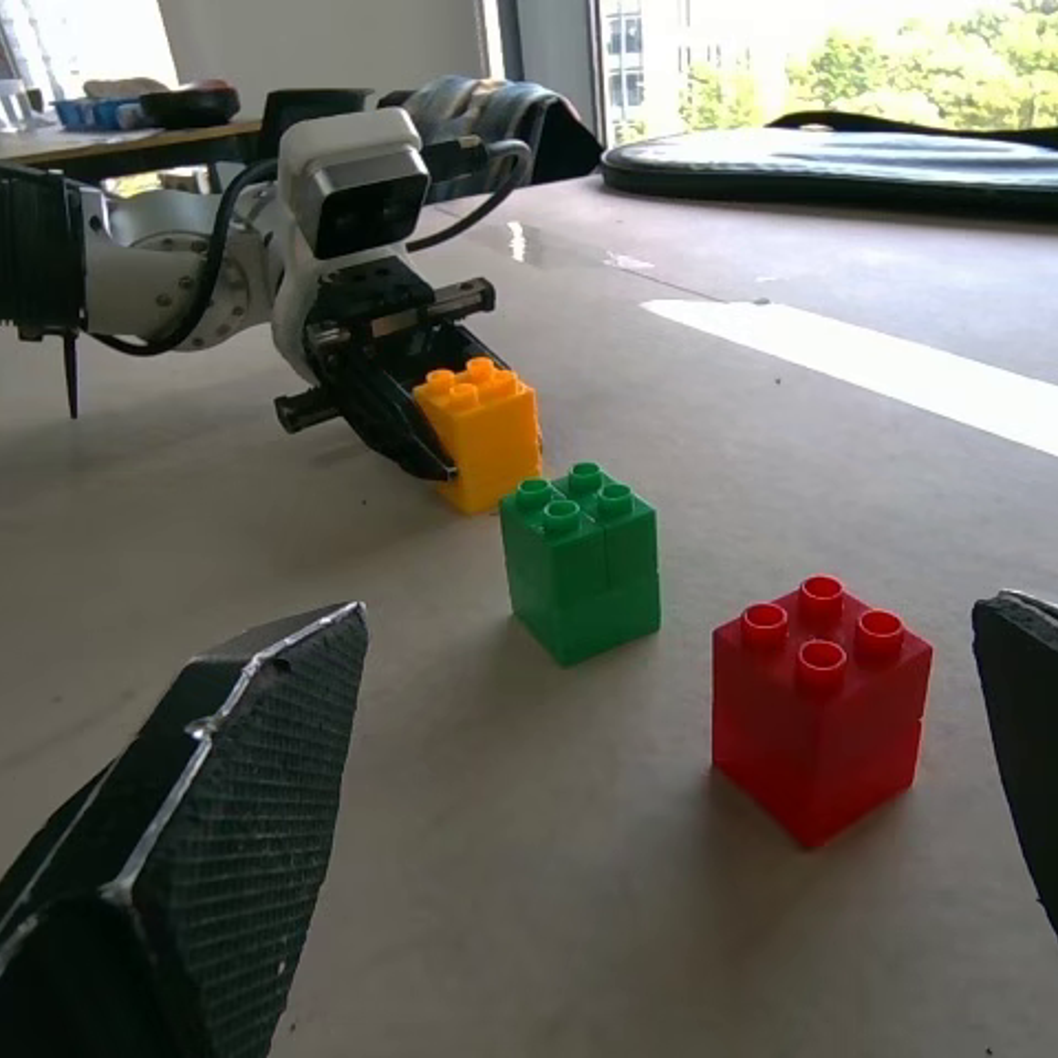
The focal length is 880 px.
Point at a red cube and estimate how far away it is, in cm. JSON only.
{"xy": [821, 673], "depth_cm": 15.2}
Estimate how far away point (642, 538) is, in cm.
22.0
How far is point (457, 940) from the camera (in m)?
0.156
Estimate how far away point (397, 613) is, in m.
0.248
